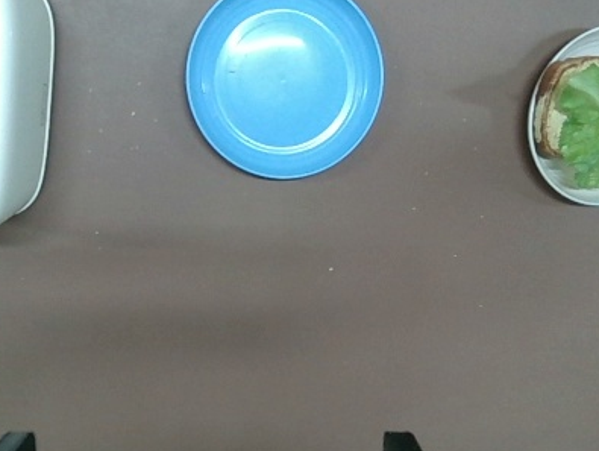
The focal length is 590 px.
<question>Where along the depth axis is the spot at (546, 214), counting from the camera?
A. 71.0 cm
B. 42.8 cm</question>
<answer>A</answer>
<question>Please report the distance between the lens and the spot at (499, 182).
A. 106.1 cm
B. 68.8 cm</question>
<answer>B</answer>
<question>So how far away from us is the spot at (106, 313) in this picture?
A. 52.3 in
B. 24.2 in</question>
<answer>B</answer>
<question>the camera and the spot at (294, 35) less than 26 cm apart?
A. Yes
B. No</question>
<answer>B</answer>
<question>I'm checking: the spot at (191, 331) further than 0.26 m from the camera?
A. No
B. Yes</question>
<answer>B</answer>
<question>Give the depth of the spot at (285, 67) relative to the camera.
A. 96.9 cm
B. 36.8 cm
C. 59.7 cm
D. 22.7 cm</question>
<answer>C</answer>
